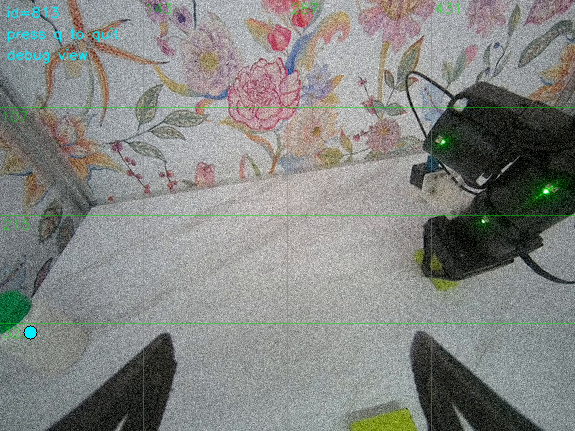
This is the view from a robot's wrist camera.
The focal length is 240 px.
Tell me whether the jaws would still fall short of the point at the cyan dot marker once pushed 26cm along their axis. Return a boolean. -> False
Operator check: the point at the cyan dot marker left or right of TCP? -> Left.
